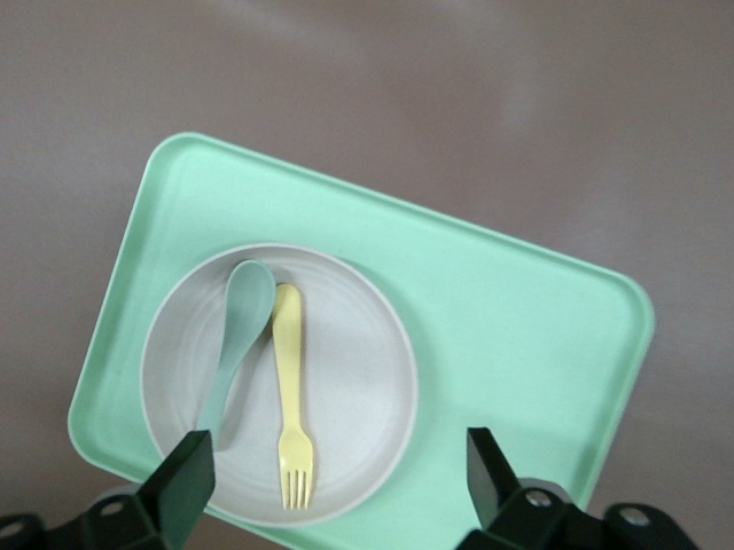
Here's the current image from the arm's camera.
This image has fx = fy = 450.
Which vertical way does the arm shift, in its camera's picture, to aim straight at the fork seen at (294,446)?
Down.
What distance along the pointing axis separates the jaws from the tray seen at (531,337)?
Approximately 0.148 meters.
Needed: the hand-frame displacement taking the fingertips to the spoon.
0.072 meters left, then 0.036 meters up, then 0.156 meters forward.
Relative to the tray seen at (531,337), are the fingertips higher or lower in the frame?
Lower.
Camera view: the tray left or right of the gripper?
Right.
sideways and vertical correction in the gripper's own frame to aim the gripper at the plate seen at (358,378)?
0.004 meters right, then 0.032 meters down.
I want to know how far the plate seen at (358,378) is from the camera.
Approximately 0.322 meters.
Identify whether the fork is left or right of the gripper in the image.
Left.
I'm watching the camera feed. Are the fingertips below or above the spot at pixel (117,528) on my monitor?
Above.
